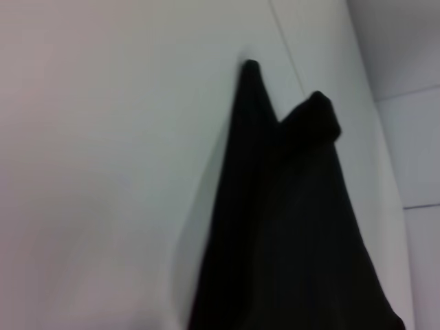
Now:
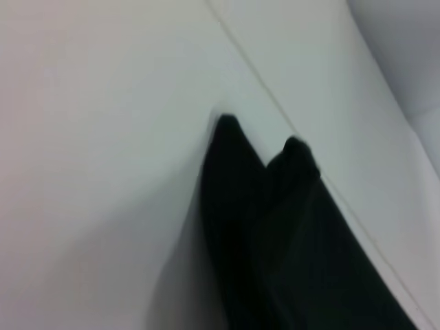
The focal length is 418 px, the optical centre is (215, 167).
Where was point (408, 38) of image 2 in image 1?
[392, 23]
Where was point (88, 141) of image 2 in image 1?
out of view
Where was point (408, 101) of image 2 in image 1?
[379, 84]
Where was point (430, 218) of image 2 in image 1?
[379, 190]
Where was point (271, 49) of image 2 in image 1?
out of view
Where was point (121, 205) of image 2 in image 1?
[174, 53]
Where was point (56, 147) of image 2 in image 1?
out of view
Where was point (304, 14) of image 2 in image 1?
out of view
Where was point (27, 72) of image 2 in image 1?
out of view
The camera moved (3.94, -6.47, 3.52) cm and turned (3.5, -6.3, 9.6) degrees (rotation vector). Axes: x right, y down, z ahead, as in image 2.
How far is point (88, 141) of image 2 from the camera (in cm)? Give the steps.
Same point in image 1: out of view, so can't triangulate
Depth by eye: about 19.8 cm
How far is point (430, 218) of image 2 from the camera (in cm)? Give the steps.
Same point in image 1: (379, 190)
Lens distortion: small
Corrected for the turn = (379, 190) rotated by (-3.5, 6.3, -9.6) degrees = (439, 184)
Parallax in y = 184 - 218 = -34 px
Pixels from centre = 184 - 167 = 17 px
Depth = (focal length * move down - pixels from centre * move ahead) / parallax = (418 * (-6.47) - 17 * 3.52) / (-34) = (-2704.46 - 59.84) / (-34) = -2764.3 / (-34) = 81.3 cm
